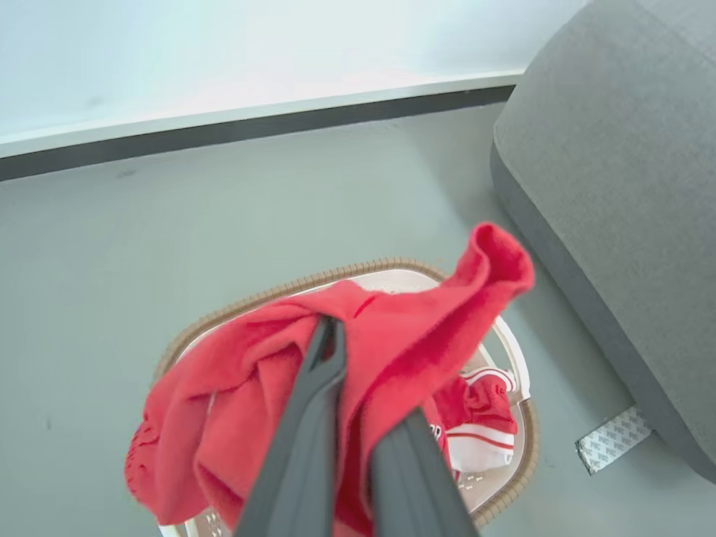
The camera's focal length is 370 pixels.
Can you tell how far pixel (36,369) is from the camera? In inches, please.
15.4 inches
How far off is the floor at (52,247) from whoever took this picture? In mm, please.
469 millimetres
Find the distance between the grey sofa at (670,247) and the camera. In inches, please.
14.3 inches
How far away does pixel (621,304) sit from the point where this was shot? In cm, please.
42.4 centimetres
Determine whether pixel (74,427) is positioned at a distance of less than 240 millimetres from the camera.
no
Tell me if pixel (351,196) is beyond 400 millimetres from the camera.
yes
